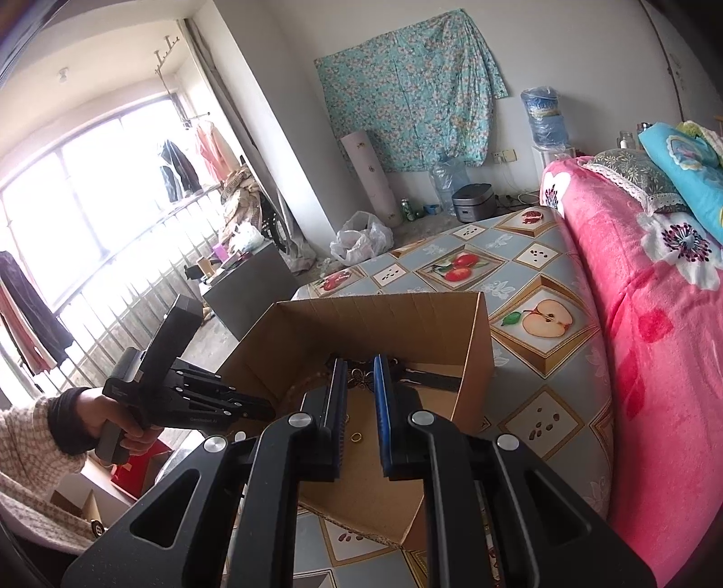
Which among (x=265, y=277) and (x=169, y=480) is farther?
(x=265, y=277)

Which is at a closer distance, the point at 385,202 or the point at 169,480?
the point at 169,480

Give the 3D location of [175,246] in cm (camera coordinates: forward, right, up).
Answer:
(221.7, -175.5, 50.2)

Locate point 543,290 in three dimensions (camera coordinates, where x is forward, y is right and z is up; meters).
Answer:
(0.332, 0.263, 0.011)

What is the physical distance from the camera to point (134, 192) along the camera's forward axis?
1830 mm

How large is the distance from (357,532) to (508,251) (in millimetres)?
484

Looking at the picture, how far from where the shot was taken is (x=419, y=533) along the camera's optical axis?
0.375 ft

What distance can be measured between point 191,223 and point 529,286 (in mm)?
2847

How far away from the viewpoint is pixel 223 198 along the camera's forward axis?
6.618ft

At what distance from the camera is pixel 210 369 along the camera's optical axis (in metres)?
1.548

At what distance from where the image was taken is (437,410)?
0.284 meters

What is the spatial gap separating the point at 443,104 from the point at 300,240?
4.849 ft

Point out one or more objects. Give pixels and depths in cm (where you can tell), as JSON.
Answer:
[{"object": "checked sleeve", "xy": [27, 452]}, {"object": "fruit-patterned cloth", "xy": [533, 316], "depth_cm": 31.1}]

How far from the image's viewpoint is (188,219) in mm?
2301

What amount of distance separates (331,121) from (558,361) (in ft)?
7.462

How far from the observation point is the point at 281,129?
4.968ft

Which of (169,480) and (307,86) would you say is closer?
(169,480)

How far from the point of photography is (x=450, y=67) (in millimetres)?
1307
